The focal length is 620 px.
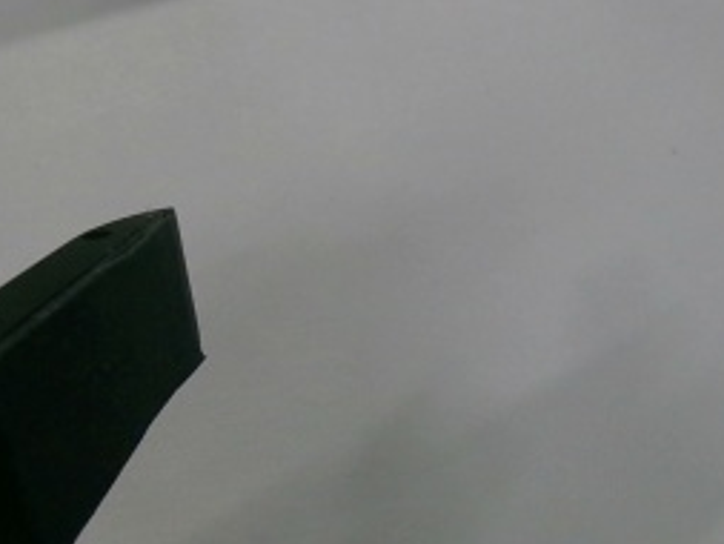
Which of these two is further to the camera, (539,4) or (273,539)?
(539,4)

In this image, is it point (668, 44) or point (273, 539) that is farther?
point (668, 44)

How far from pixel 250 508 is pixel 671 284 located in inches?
4.51

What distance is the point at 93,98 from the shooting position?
20.6 cm

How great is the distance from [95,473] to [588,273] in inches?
4.85

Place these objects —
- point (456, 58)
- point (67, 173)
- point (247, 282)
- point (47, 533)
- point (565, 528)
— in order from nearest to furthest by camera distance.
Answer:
point (47, 533)
point (565, 528)
point (247, 282)
point (67, 173)
point (456, 58)

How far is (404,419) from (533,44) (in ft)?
0.48

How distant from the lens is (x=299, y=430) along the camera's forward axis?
140mm

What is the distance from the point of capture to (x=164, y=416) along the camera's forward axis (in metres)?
0.14

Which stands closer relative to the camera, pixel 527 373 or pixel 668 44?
pixel 527 373

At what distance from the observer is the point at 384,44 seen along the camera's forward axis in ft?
0.71

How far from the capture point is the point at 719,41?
210 millimetres

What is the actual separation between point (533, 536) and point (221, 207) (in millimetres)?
115

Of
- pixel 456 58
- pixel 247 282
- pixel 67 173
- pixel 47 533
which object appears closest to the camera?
pixel 47 533

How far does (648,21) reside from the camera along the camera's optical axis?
0.717 feet

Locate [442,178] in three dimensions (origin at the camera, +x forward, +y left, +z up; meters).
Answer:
(0.179, -0.024, 0.027)

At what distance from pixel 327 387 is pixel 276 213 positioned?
54 millimetres

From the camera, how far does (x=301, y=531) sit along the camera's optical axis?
12.8 centimetres

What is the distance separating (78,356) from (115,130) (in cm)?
14.0

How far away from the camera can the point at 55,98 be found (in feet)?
0.68

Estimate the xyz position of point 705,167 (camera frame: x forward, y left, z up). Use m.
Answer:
(0.176, -0.105, 0.032)

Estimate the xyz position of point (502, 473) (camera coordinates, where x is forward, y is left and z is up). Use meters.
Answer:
(0.131, -0.030, -0.043)

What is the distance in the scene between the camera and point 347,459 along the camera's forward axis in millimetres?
136
